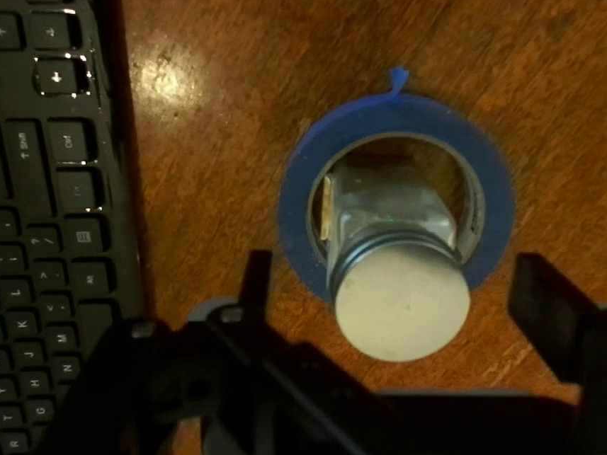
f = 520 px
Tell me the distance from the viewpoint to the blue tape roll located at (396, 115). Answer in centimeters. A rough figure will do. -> 22
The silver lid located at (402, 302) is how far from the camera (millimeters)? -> 164
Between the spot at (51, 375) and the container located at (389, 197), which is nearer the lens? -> container located at (389, 197)
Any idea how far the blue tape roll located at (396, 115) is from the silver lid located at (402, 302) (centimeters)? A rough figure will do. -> 9
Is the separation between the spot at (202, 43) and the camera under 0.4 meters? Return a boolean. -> True
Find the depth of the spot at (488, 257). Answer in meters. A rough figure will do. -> 0.24
